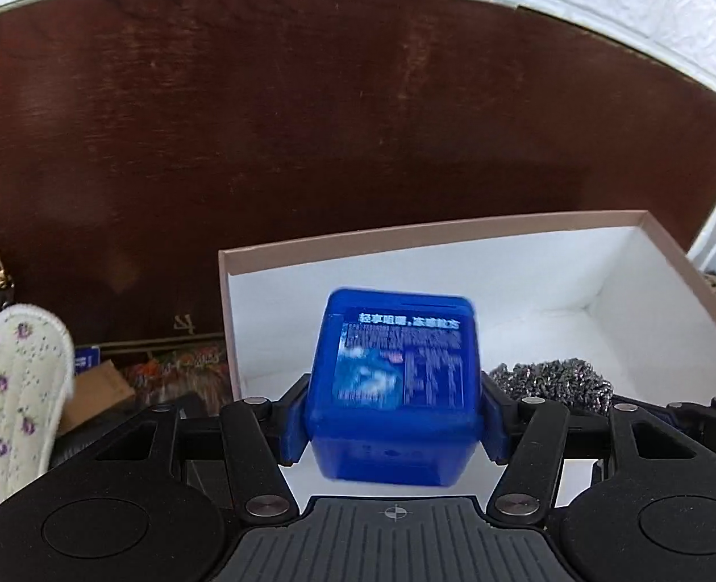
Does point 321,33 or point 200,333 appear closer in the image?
point 321,33

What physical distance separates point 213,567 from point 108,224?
0.686 ft

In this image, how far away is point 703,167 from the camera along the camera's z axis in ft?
0.994

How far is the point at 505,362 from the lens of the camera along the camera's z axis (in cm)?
30.9

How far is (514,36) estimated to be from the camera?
186mm

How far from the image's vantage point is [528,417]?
9.8 centimetres

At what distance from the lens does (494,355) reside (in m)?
0.312

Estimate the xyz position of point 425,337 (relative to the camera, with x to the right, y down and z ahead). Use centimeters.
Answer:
(2.1, 1.4, 12.9)

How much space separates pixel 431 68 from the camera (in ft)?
0.632

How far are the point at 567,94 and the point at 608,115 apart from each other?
0.155 feet

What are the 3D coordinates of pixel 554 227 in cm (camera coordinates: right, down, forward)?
(12.6, -4.1, 25.1)

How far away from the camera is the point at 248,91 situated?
178mm

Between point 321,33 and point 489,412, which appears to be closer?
point 489,412

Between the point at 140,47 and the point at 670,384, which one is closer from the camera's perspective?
the point at 140,47

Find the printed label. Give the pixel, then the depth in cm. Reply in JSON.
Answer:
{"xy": [395, 382], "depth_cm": 12.0}

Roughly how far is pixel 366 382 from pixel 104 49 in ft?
0.579

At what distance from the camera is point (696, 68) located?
0.869 feet

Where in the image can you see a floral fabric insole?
[5,433]

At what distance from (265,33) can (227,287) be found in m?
0.115
